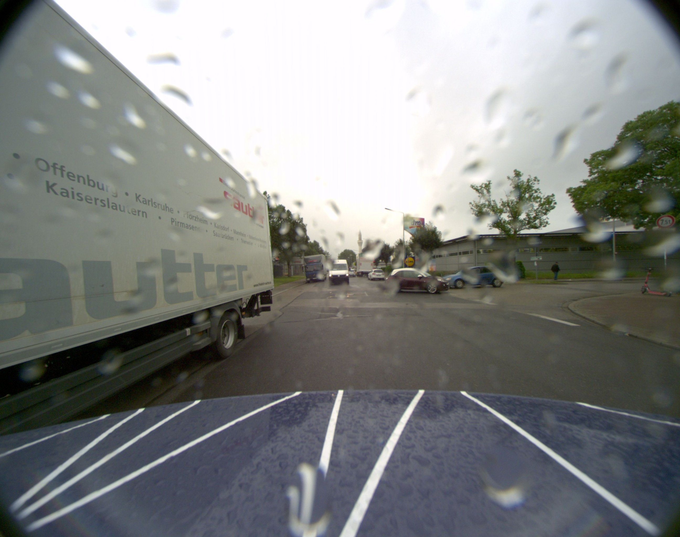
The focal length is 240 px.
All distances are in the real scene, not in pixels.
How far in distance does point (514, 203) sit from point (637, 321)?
18.1 metres

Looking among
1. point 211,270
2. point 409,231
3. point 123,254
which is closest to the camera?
point 123,254

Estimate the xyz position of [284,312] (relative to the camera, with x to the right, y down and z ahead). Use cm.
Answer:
(-232, 170, 974)

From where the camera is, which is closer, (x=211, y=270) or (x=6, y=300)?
(x=6, y=300)

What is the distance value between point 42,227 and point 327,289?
1747cm

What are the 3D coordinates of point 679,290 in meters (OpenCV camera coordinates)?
(14.70, 0.83, 10.39)

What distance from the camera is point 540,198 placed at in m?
19.8

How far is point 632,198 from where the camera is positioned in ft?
36.2

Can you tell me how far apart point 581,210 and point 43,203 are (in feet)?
60.0

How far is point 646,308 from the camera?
328 inches

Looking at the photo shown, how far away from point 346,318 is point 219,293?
4.77 meters

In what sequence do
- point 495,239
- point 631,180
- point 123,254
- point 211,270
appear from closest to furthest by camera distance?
point 123,254, point 211,270, point 631,180, point 495,239

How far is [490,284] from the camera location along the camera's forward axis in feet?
51.5

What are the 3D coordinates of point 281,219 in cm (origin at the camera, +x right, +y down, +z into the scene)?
(-722, -623, 2896)

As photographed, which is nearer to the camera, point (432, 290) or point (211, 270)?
point (211, 270)

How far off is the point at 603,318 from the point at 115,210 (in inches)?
450

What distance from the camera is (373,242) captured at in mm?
42757

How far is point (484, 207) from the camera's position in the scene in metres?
21.8

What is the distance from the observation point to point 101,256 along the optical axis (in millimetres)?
2141

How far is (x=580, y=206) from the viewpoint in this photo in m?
12.6

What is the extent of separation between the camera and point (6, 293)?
1.53m

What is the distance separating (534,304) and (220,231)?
471 inches

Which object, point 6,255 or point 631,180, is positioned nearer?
point 6,255
